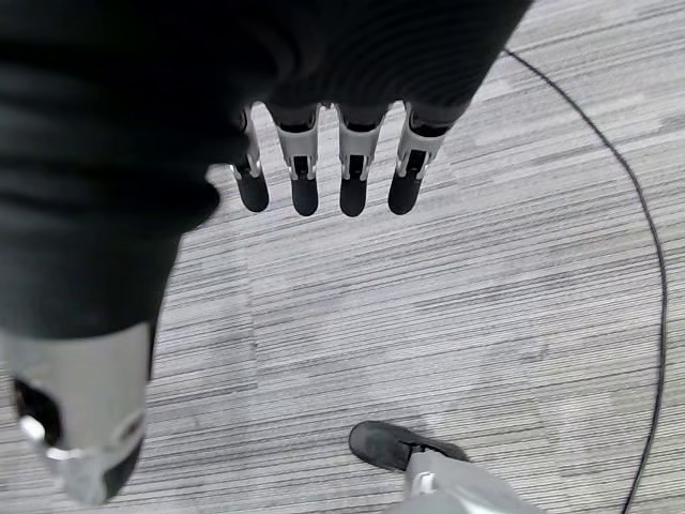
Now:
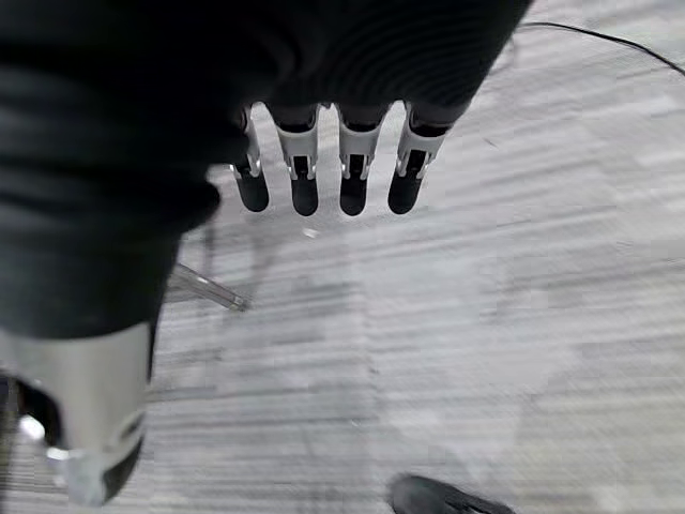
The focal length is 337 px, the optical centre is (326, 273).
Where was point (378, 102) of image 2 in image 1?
on the gripper
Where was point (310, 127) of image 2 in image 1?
on the gripper
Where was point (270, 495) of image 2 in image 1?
[160, 467]
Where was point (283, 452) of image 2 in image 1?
[172, 427]
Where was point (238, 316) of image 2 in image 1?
hidden
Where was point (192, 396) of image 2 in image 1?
hidden
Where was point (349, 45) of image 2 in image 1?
on the gripper
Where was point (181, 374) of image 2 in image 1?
hidden
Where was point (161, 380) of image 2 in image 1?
hidden
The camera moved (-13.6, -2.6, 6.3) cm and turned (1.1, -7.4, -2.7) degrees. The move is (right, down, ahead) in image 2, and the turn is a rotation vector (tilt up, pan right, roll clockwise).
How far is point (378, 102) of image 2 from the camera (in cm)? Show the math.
In image 1: it moves with the camera, so can't triangulate
Estimated depth ≈ 8.0 cm
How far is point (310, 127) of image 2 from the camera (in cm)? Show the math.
In image 1: it moves with the camera, so can't triangulate
Estimated depth ≈ 13.8 cm
